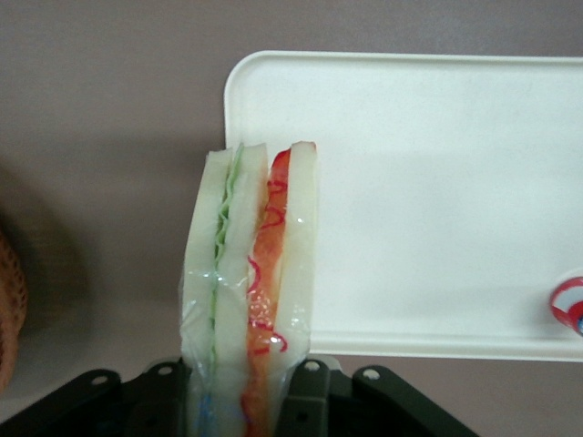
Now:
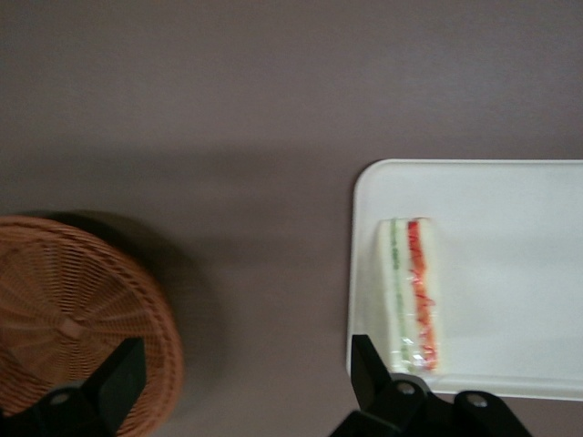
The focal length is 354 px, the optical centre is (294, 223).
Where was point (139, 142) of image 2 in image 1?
out of view
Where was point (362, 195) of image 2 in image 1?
[234, 104]
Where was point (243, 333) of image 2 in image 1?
[108, 285]
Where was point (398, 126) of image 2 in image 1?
[276, 7]
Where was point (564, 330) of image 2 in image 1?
[483, 277]
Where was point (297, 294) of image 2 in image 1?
[168, 235]
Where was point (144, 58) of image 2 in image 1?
out of view
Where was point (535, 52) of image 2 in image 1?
out of view
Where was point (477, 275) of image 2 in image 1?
[383, 210]
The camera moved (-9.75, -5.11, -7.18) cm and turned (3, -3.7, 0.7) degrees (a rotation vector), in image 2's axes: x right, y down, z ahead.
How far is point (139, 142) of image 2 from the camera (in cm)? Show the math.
Match in image 1: out of view, so can't triangulate
Estimated depth ~ 36.2 cm
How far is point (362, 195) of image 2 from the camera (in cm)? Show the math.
Match in image 1: (234, 104)
Lens distortion: small
Without the rotation = (234, 104) rotated by (-3, 3.7, -0.7) degrees = (257, 126)
Shift in x = 257 - 362 = -105 px
Pixels from centre = 257 - 294 = -37 px
Depth = (focal length * move right - pixels from centre * move ahead) / shift = (354 * (-9.75) - (-37) * (-7.18)) / (-105) = (-3451.5 - 265.66) / (-105) = -3717.16 / (-105) = 35.4 cm
